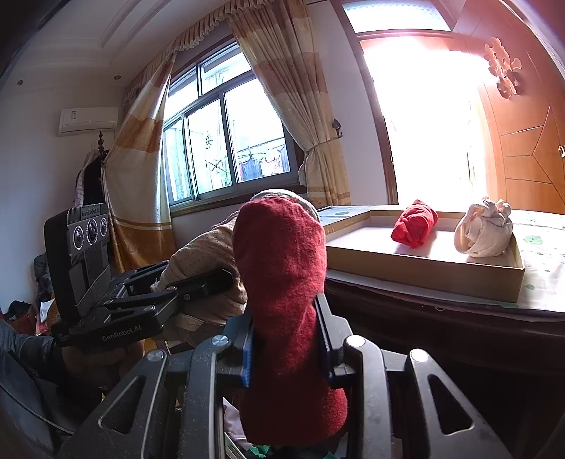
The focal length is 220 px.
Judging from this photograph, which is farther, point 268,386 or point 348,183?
point 348,183

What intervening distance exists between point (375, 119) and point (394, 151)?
0.230m

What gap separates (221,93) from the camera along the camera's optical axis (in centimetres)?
147.9

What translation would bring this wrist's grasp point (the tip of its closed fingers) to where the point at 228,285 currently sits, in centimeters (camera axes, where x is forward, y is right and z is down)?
(4.5, -4.7, -0.1)

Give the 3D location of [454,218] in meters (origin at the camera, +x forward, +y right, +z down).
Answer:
(0.303, 0.306, -0.045)

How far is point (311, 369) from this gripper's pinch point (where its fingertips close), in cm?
5.2

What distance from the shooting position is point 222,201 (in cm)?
166.6

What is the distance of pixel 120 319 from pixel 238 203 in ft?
5.102

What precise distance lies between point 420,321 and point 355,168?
1.238 meters

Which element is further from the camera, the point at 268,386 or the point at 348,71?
the point at 348,71

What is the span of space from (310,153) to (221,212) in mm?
865

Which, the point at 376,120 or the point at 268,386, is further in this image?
the point at 376,120

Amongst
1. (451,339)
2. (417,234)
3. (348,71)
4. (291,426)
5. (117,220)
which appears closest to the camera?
(291,426)

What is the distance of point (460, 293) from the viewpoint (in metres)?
0.129

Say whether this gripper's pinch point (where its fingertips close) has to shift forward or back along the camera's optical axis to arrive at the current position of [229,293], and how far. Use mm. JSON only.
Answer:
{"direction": "forward", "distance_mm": 49}

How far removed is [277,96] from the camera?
45.47 inches

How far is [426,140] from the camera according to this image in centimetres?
103.3

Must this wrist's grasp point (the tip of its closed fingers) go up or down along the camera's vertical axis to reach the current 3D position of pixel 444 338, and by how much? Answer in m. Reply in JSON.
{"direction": "down", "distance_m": 0.040}

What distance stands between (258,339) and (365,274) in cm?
14.8

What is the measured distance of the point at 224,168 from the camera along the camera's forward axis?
173.4 cm

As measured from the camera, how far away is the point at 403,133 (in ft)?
3.569

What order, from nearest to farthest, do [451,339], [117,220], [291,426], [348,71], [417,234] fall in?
[291,426], [451,339], [417,234], [348,71], [117,220]

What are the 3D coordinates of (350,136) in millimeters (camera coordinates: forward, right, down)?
(1168, 399, -647)

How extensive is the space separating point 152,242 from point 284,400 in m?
2.075

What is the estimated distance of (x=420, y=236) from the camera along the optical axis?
238mm

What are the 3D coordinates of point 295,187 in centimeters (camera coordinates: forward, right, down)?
(136.4, 6.8, -35.7)

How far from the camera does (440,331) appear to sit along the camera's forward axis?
0.426ft
